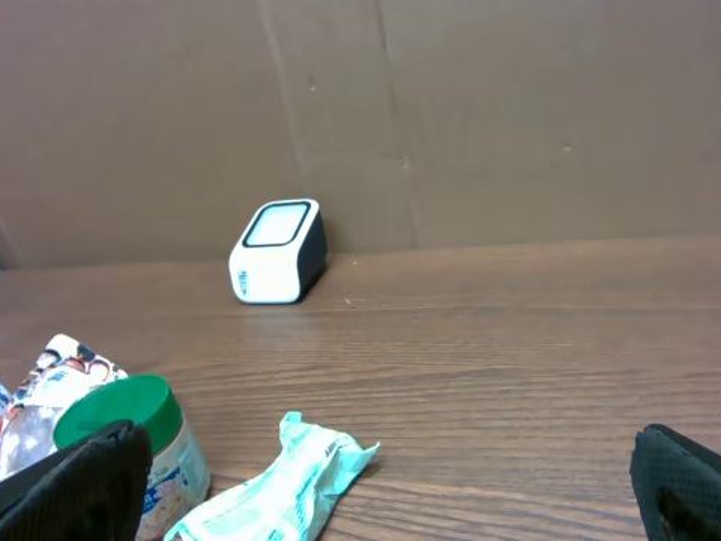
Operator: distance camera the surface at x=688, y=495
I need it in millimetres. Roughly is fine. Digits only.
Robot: 73
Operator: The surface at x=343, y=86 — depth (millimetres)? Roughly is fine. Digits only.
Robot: 587
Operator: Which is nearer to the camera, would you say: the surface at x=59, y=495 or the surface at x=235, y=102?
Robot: surface at x=59, y=495
